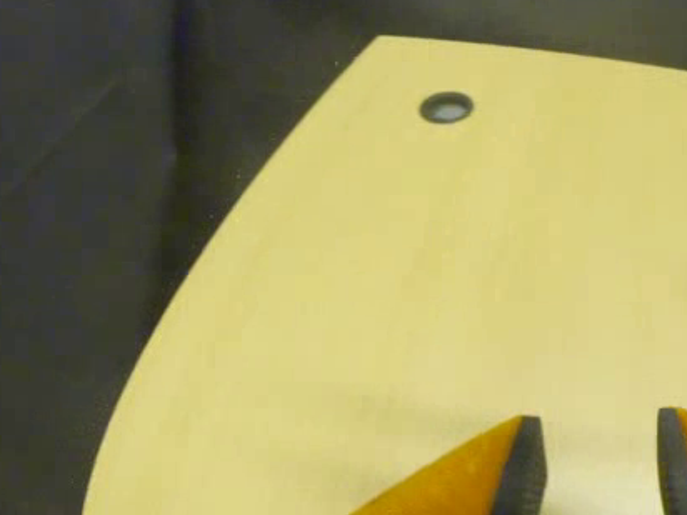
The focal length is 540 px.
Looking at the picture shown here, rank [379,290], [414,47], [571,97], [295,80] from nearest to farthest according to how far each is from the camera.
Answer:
1. [379,290]
2. [571,97]
3. [414,47]
4. [295,80]

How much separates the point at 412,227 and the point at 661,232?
20.7 cm

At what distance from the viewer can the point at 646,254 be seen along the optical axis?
359mm

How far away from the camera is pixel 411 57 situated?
0.631 m

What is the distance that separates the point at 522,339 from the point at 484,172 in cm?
19.3

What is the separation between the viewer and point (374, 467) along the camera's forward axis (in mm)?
319

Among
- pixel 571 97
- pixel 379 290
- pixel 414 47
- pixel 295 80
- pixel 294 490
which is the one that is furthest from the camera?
pixel 295 80

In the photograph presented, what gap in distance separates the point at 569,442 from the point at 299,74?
83.0 centimetres

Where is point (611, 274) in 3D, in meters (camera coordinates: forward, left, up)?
(0.355, -0.196, -0.017)

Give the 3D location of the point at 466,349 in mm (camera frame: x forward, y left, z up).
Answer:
(353, -80, -72)

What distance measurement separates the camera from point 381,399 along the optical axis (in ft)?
1.142

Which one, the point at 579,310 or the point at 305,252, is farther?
the point at 305,252

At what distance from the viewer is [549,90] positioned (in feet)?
1.734

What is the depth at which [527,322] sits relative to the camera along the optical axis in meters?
0.351

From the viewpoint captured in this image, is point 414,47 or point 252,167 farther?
point 252,167

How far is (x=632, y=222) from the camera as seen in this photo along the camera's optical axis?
383 millimetres

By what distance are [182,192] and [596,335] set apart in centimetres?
91.0

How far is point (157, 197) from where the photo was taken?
987 mm

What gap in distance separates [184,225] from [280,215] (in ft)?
2.142

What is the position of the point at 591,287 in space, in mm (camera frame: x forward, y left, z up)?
(352, -177, -28)

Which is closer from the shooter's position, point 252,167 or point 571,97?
point 571,97

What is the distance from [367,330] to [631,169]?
0.952ft

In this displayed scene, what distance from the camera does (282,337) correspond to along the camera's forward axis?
399 millimetres
